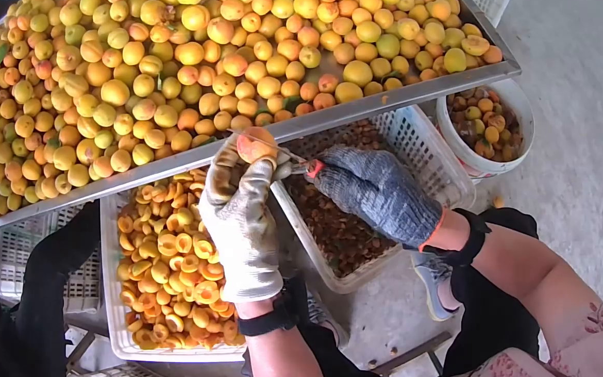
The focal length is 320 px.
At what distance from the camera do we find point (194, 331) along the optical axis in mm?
605

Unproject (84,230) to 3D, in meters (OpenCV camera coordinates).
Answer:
(-0.574, 0.126, 0.700)

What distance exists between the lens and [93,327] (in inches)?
32.29

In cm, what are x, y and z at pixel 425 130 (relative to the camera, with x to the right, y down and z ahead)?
(26.6, -11.8, 62.8)

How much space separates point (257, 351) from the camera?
29.7cm

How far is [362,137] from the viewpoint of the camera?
2.875 feet

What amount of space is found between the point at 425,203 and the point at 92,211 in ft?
2.851

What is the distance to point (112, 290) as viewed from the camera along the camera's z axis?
60.4 centimetres

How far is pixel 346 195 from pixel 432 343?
68.5 cm

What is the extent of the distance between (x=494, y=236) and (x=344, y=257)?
0.526m

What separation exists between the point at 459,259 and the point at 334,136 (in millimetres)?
655

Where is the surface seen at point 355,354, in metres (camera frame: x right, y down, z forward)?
(0.156, 0.445, 0.761)

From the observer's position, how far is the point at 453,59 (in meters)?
0.445

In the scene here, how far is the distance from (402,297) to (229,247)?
64.5 cm

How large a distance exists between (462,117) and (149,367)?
110.4 centimetres

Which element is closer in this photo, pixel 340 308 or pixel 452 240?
pixel 452 240

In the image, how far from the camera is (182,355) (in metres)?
0.544

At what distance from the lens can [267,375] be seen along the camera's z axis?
0.295 m

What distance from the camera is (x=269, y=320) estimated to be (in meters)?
0.298

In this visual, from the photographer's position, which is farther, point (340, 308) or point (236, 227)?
point (340, 308)
